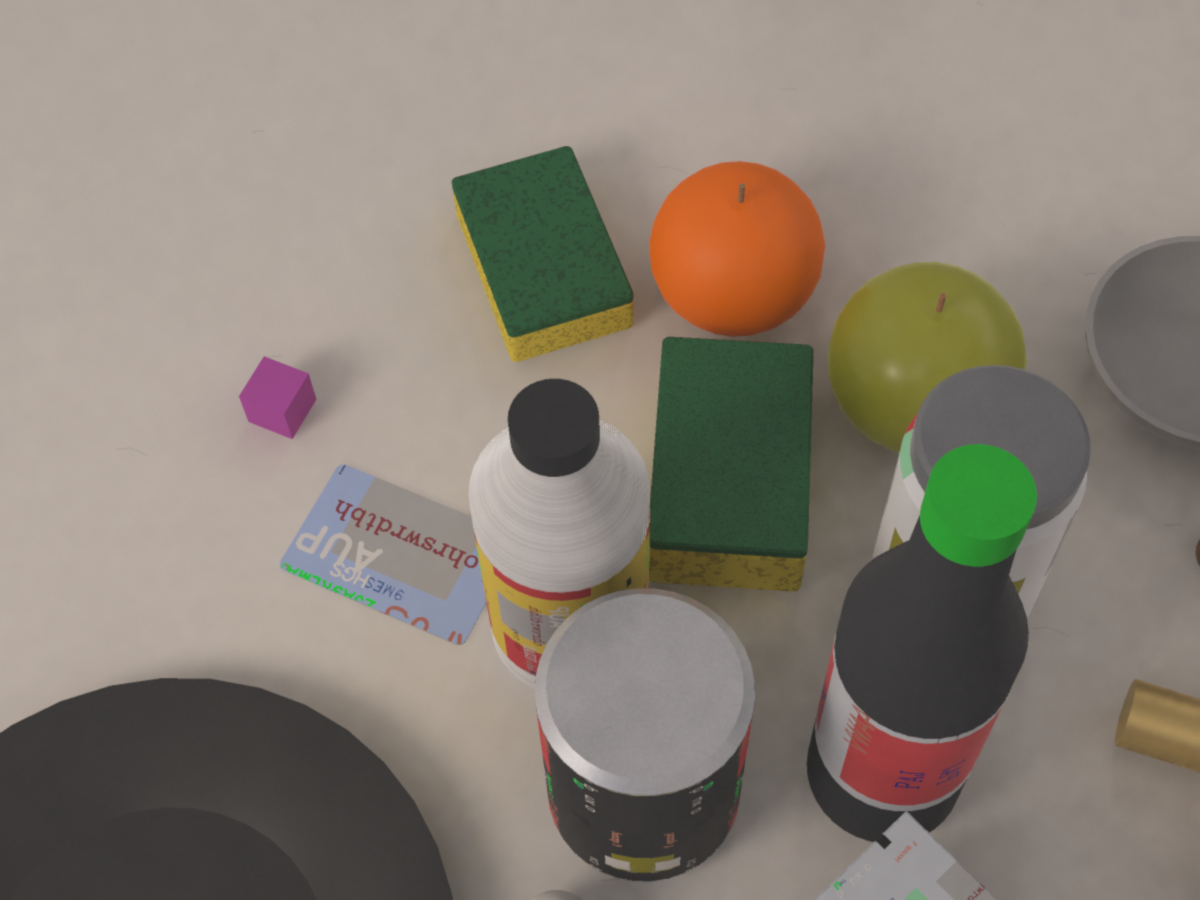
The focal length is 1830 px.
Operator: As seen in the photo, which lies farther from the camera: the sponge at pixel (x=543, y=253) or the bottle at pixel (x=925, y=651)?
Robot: the sponge
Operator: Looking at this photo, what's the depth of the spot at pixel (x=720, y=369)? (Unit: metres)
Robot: 0.753 m
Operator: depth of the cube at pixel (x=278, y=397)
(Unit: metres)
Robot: 0.770 m
